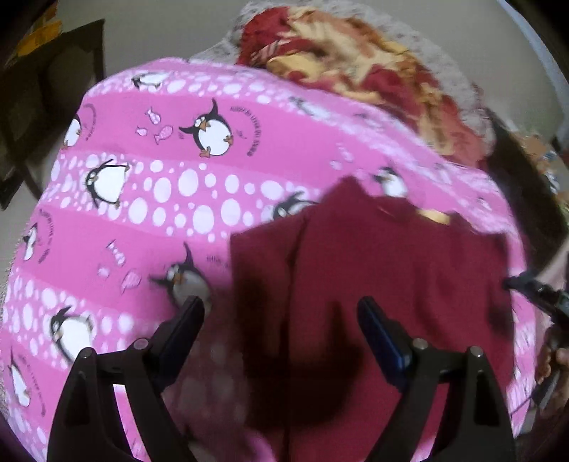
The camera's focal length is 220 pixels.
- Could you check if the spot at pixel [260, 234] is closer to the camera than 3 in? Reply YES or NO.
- NO
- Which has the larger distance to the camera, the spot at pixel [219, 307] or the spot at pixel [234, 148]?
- the spot at pixel [234, 148]
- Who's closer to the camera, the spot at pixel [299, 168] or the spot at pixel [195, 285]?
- the spot at pixel [195, 285]
